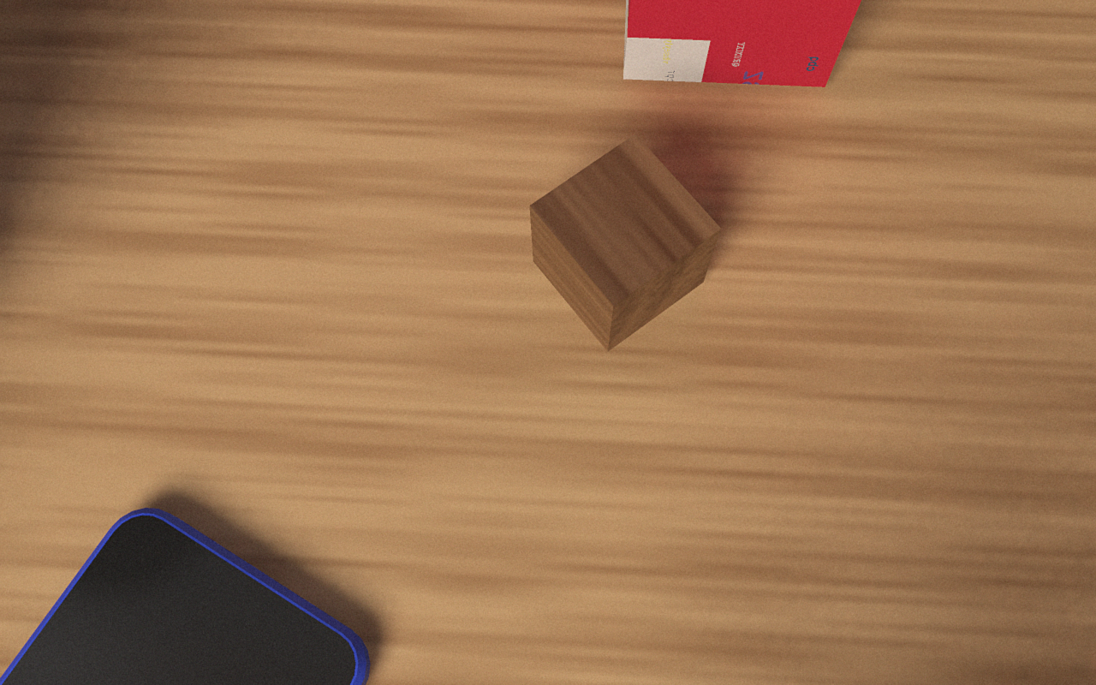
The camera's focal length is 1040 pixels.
Q1. Is the cube seen at <622, 241> nearer the camera than the spot at pixel <780, 199>, or is it the reverse? Reply in plain English.
A1. The cube seen at <622, 241>, it seems.

Q2. What distance is the spot at pixel <658, 207> from the camera at? A rough figure will do. Reply in plain English.
A2. Looks like 9 inches.

Q3. depth from camera for the spot at pixel <657, 253>
A rough figure will do. Reply in plain English.
A3. About 9 inches from the camera.

Q4. the depth at the spot at pixel <196, 581>? A rough figure will do. Reply in plain English.
A4. It's about 9 inches away.

